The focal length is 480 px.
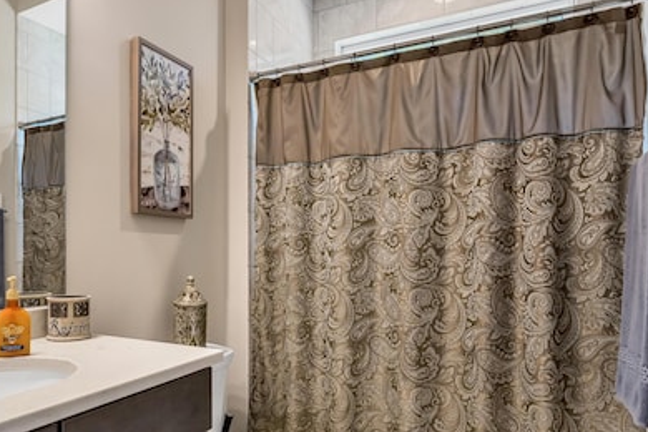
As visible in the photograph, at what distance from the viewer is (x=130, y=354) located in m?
1.06

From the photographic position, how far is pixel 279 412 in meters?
1.98

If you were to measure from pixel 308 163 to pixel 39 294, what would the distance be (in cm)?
118

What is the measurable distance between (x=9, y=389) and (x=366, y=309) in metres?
1.30

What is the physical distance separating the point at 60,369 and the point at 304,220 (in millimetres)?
1216

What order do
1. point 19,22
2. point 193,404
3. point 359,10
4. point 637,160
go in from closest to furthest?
point 193,404 → point 19,22 → point 637,160 → point 359,10

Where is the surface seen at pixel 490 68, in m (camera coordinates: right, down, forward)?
(0.57, -0.51, 1.87)

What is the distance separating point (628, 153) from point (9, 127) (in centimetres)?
184

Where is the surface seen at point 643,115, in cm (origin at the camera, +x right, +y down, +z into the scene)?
(96, -30, 170)

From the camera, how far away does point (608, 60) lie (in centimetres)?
175

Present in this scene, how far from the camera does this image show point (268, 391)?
201cm

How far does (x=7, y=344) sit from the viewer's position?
0.99 meters

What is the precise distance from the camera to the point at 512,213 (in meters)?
1.80

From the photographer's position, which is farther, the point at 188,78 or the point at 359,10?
the point at 359,10

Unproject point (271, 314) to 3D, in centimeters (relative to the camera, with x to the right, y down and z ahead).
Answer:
(-23, 43, 203)

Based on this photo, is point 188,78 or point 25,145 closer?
point 25,145

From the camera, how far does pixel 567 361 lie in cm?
170

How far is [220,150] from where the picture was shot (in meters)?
2.13

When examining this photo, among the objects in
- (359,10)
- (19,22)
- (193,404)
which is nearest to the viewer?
(193,404)

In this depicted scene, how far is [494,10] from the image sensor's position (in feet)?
8.45

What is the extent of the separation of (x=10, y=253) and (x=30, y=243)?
6cm

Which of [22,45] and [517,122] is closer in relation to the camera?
[22,45]

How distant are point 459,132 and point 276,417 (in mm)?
1346
